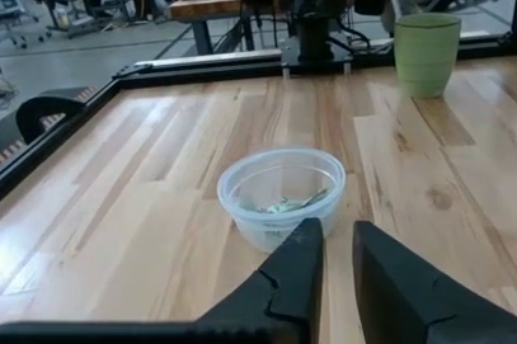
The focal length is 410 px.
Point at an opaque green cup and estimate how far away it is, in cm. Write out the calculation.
Location: (426, 32)
Edge pixels: (427, 13), (427, 97)
Span in pixels = 97 − 13 = 84 px
Real span ≈ 11.6 cm
Distance = focal length × real span ÷ span in pixels = 410 × 11.6 ÷ 84 = 56.6 cm
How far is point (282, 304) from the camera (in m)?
0.063
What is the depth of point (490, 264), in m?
0.313
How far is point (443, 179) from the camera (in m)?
0.416
